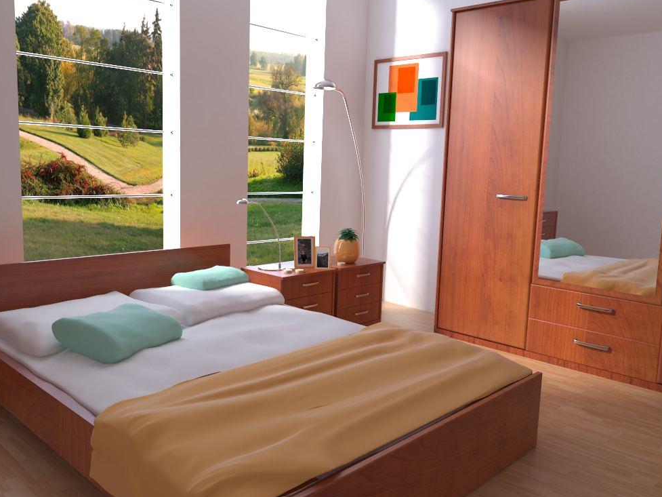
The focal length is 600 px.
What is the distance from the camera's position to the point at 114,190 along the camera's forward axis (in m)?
5.43

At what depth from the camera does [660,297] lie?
2913mm

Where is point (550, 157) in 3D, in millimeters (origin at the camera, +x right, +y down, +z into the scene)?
(1182, -489, 3229)

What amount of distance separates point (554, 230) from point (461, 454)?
5.66 ft

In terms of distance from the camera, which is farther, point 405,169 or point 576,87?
point 405,169

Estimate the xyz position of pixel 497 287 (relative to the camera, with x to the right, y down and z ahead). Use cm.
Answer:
(97, 23, 352)

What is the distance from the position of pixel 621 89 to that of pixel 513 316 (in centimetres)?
133

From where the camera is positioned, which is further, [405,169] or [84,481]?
[405,169]

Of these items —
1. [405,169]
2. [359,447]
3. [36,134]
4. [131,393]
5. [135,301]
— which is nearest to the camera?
[359,447]

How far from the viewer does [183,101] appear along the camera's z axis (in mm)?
3541

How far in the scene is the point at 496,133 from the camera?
3.44 meters

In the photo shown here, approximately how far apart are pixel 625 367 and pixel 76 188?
4436 mm

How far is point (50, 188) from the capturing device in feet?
16.7

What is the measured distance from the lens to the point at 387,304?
460 cm

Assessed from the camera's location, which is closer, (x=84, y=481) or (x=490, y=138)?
(x=84, y=481)

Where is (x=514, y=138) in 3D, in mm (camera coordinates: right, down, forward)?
(1031, -616, 3366)

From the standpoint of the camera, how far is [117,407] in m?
1.78

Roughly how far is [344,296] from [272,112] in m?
3.00

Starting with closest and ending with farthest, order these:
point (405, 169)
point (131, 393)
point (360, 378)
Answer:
1. point (131, 393)
2. point (360, 378)
3. point (405, 169)

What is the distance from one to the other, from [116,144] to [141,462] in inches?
171

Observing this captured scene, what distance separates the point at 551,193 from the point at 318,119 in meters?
1.85

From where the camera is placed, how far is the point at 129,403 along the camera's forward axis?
5.97ft

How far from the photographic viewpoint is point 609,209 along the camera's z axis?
304 cm
